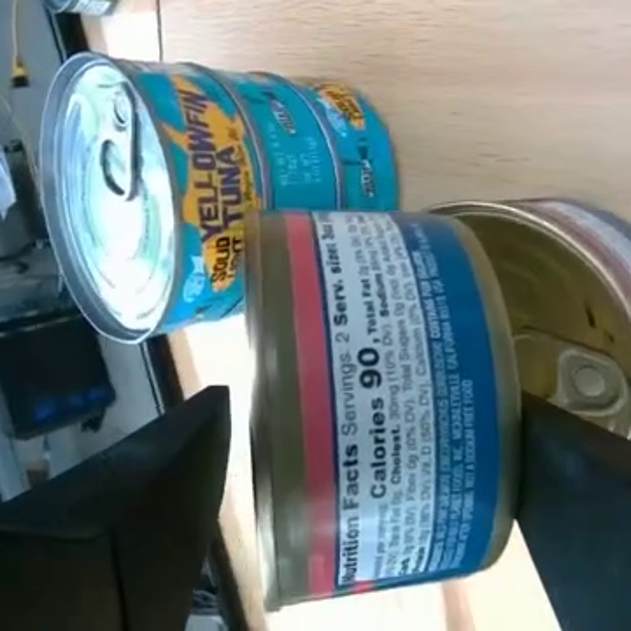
> What would a ruler say the blue-red labelled can at [377, 404] is, lengthwise? A rough figure will do.
3 inches.
> When you look at this photo, can you tell me which of the two, the blue-red labelled can at [377, 404] or the gold-lidded can at [586, 351], is positioned farther away from the camera that took it?
The gold-lidded can.
> Determine whether the blue-red labelled can at [377, 404] is wider than 4 inches. (Y/N)
N.
